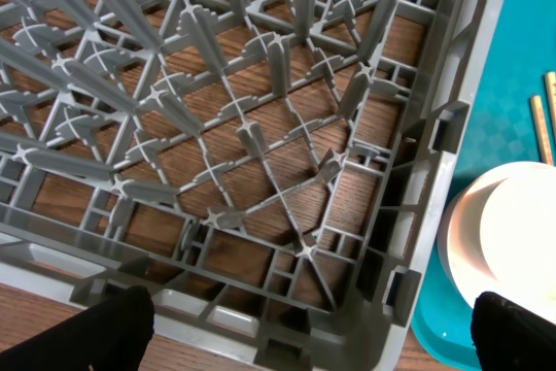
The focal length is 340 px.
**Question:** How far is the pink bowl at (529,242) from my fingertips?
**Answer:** 157 mm

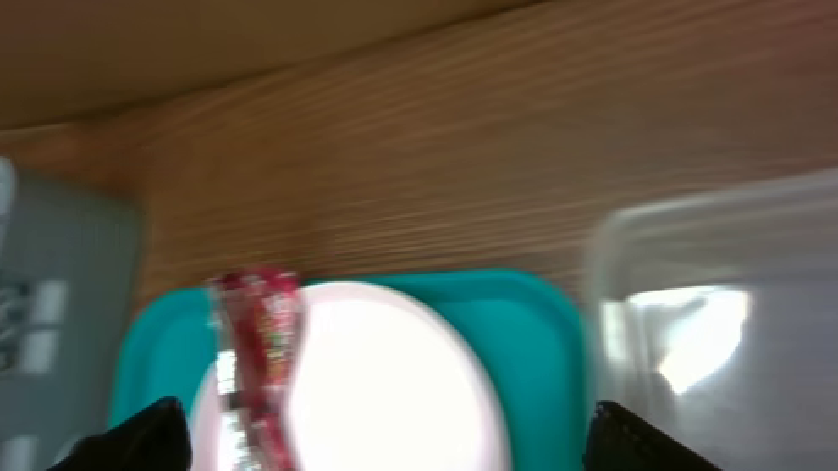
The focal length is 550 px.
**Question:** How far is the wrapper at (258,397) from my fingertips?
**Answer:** 234 mm

